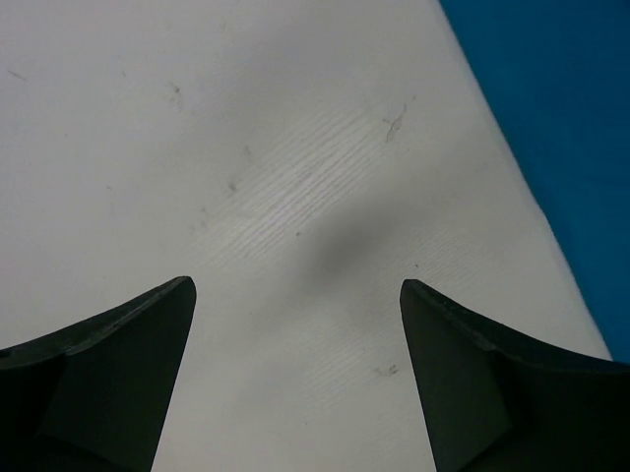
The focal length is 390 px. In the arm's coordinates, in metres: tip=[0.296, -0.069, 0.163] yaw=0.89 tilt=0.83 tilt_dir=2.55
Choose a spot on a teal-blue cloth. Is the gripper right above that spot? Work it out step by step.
Teal-blue cloth: pixel (549, 59)
Going straight down, the gripper lands at: (321, 253)
Offset right in the picture ≈ 0.156 m
Offset up in the picture ≈ 0.137 m
Picture right, in the arm's axes = (cos(yaw), sin(yaw)) = (cos(0.89), sin(0.89)) = (0.629, 0.777)
Picture up, in the arm's axes = (-sin(yaw), cos(yaw)) = (-0.777, 0.629)
Move = offset right × picture right + offset up × picture up = 0.156 × (0.629, 0.777) + 0.137 × (-0.777, 0.629) = (-0.008, 0.207) m
Target = tip + move = (0.296, -0.069) + (-0.008, 0.207) = (0.288, 0.138) m
Length of the move = √((-0.008)² + 0.207²) = 0.207 m
Lined up (within 0.02 m)? 0.207 ≥ 0.02, so no
